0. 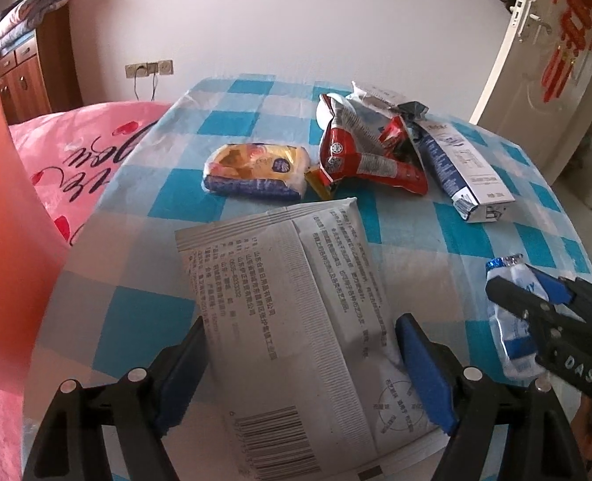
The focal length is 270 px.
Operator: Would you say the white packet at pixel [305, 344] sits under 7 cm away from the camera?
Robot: no
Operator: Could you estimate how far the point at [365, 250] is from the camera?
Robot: ~11.8 cm
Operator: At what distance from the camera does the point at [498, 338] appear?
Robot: ~13.7 cm
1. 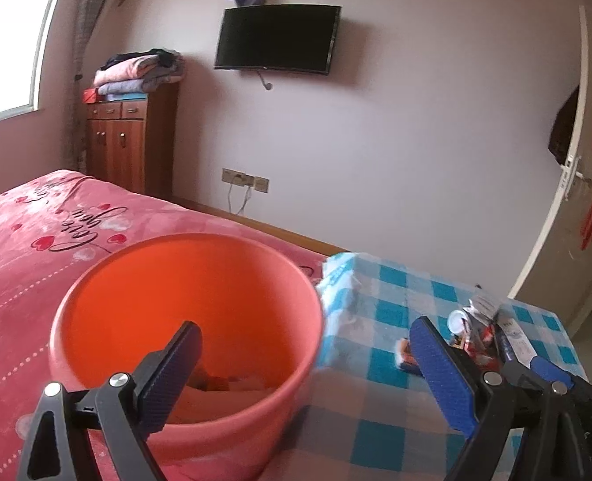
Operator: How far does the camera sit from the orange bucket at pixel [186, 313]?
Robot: ~28.3 cm
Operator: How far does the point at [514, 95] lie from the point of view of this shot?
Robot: ~92.4 cm
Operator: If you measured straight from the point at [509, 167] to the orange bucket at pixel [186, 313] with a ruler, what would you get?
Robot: ~159.8 cm
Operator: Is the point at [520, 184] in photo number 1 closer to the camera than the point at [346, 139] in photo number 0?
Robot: no
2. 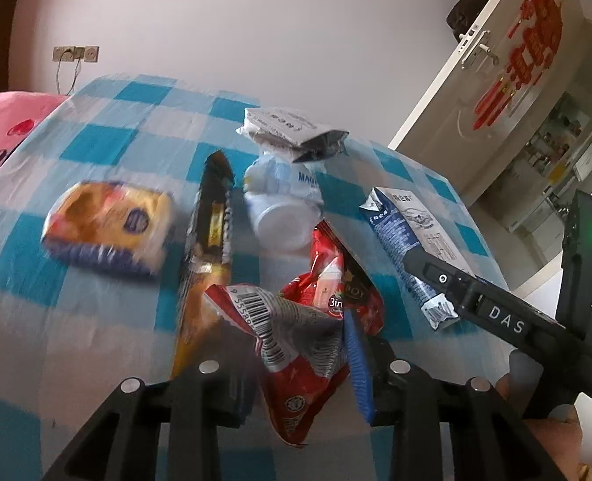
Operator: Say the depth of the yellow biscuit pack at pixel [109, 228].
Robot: ~12.1 cm
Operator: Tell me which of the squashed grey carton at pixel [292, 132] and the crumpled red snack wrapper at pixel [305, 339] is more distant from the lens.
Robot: the squashed grey carton
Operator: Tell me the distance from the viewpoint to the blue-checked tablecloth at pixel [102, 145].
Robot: ~16.8 cm
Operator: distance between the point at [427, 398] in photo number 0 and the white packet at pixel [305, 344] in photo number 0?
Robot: ~5.0 cm
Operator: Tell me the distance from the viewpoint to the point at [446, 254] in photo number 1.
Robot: ~144.3 cm
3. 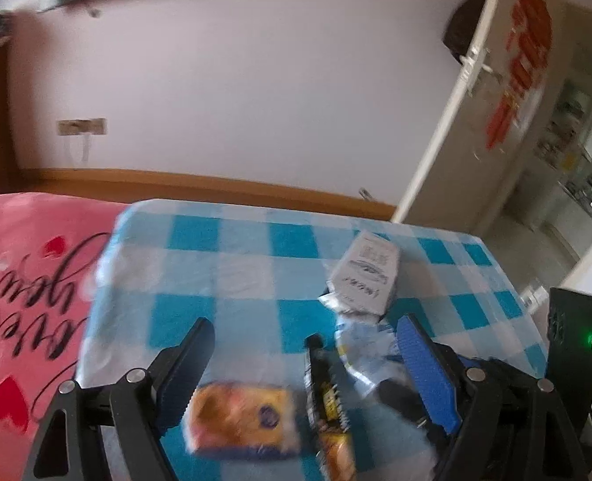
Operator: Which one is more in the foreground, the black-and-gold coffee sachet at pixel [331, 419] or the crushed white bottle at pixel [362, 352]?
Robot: the black-and-gold coffee sachet
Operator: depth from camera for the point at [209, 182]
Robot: ~137.7 cm
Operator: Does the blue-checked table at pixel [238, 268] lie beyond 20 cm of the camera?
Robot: yes
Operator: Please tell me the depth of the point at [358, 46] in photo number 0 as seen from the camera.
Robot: ~103.7 cm
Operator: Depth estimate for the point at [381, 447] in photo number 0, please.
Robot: ~7.9 cm
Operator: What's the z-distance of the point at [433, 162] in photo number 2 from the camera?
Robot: ~115.7 cm
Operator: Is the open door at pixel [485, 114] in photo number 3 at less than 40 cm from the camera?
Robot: no
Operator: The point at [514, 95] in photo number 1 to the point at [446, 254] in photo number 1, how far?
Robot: ~104.0 cm
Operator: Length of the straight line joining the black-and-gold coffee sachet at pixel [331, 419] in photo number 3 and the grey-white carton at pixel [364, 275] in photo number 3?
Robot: ~12.4 cm
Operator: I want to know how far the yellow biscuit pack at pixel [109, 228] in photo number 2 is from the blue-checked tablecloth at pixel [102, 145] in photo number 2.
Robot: ~10.2 cm
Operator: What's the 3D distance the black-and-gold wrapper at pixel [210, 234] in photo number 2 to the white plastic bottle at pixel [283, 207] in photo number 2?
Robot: ~4.6 cm
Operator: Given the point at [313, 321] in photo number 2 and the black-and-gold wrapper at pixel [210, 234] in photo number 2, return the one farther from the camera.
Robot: the black-and-gold wrapper at pixel [210, 234] in photo number 2
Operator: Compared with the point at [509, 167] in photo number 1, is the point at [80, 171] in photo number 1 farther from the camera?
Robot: yes
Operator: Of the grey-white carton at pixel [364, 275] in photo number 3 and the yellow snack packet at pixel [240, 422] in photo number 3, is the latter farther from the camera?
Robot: no
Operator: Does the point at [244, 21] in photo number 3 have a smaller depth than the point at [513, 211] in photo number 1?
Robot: yes
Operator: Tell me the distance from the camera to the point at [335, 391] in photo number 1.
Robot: ~26.9 cm
